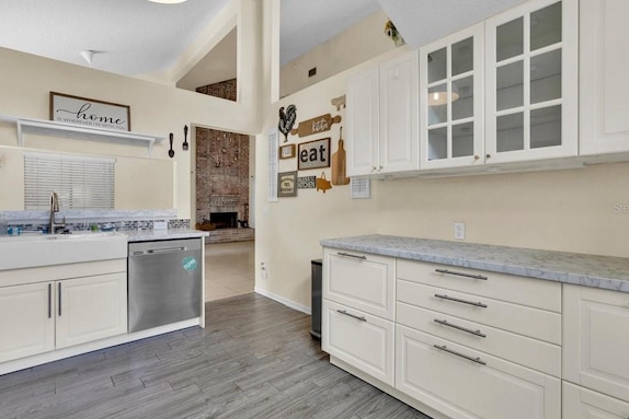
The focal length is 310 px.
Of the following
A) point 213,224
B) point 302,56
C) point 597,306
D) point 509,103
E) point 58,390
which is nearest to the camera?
point 597,306

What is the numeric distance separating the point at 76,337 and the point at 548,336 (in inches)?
122

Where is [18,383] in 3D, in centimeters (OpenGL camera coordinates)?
(-200, -117, -214)

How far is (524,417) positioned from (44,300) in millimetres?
3071

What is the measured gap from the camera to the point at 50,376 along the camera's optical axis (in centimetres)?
223

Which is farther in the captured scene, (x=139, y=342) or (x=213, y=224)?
(x=213, y=224)

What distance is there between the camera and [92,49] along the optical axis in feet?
15.9

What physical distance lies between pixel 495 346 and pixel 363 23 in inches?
190

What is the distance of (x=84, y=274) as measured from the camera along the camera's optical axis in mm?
2483

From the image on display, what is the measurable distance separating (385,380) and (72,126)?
3.32 m

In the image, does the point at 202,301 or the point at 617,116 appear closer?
the point at 617,116

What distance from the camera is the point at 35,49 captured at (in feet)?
14.8

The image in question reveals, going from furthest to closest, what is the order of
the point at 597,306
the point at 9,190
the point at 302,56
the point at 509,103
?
the point at 302,56 > the point at 9,190 > the point at 509,103 > the point at 597,306

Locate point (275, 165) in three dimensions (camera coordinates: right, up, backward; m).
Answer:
(-0.49, 0.56, -3.95)

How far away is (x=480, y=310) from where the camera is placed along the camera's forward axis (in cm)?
153

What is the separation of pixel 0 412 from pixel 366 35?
5477mm

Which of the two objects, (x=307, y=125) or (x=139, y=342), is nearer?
(x=139, y=342)

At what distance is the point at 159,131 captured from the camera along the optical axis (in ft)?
11.2

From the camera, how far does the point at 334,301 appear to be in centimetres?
231

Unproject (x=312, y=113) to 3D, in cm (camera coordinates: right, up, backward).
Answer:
(-2, 106, -342)

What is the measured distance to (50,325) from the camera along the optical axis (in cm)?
235

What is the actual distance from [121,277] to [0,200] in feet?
3.93

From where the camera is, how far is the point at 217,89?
883cm
